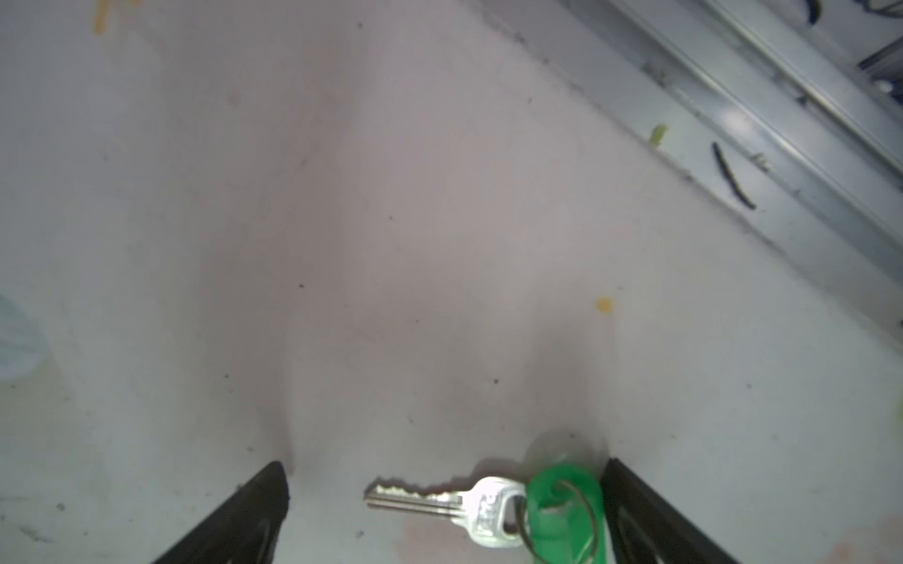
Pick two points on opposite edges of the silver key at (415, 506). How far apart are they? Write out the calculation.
Actual span ~ 4.4 cm
Endpoints: (367, 504), (504, 512)
Apparent span = sqrt((504 - 367)**2 + (512 - 504)**2) = 137 px
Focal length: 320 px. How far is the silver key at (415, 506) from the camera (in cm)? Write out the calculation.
Depth = focal length * actual span / apparent span = 320 * 4.4 / 137 = 10.3 cm
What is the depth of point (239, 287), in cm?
9.2
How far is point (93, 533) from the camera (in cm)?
11.0
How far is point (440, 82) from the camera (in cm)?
8.1
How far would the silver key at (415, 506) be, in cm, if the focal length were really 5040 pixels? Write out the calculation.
Depth = focal length * actual span / apparent span = 5040 * 4.4 / 137 = 161.9 cm
